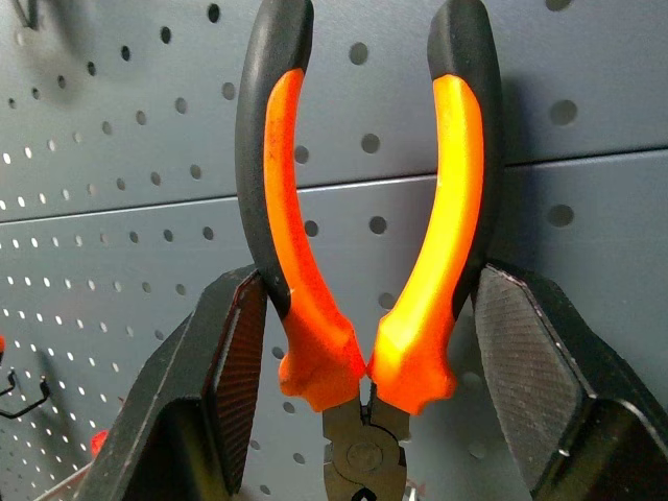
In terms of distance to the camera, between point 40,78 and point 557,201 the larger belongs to point 40,78.
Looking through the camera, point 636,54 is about 9.0 cm away.
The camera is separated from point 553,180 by 10.2 cm.
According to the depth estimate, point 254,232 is 8.4 cm from the camera.
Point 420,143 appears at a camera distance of 11.9 cm.
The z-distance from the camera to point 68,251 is 22.6 cm.
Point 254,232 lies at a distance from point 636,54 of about 9.2 cm.
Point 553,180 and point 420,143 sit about 3.7 cm from each other.
